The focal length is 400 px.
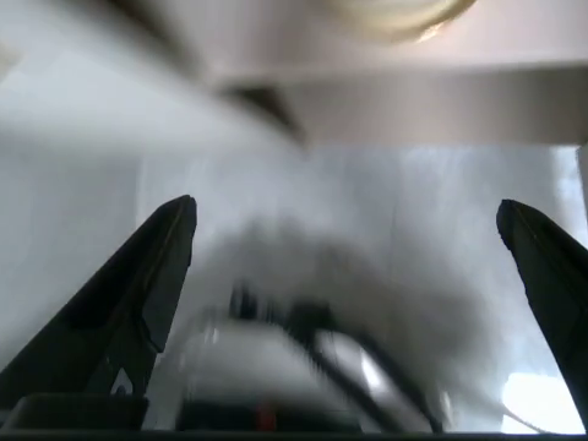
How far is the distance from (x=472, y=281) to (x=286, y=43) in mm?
522

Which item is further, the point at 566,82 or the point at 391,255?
the point at 391,255

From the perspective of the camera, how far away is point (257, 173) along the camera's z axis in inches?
32.08

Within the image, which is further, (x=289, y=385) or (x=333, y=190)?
(x=333, y=190)

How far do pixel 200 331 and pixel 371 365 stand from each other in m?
0.251

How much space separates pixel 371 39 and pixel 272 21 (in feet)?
0.316

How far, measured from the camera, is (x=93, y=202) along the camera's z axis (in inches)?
32.36

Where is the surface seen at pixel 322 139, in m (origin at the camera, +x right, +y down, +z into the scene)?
(0.047, -0.131, 0.644)

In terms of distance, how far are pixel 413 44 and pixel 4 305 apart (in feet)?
2.426

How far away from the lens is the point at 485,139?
1.834 feet

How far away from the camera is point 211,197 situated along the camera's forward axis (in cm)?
85.2

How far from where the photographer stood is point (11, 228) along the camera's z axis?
68.5 centimetres

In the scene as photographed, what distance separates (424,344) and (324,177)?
360 millimetres

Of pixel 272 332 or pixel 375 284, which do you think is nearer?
pixel 272 332

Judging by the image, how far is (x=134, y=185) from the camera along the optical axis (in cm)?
90.9

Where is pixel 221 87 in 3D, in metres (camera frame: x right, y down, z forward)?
(-0.068, -0.126, 0.383)

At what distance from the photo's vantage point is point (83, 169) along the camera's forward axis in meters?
0.793

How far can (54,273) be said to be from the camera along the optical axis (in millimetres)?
765

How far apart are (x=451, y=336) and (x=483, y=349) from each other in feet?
0.183

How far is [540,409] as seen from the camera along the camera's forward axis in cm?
63.7

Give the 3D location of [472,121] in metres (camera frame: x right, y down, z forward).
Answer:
(0.258, -0.143, 0.563)
